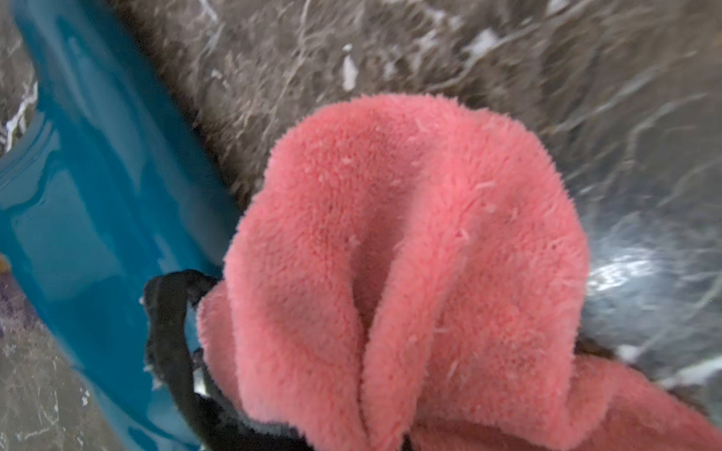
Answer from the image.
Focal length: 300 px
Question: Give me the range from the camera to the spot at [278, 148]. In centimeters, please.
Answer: Close to 8.7 cm.

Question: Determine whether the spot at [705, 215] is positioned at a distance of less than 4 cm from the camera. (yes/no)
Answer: No

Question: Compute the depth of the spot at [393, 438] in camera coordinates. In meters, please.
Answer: I'd say 0.069 m.

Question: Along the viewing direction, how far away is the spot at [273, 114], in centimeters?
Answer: Depth: 13.8 cm.

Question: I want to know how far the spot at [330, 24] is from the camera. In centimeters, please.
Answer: That's 12.1 cm.

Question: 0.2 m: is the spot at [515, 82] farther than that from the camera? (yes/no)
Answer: No

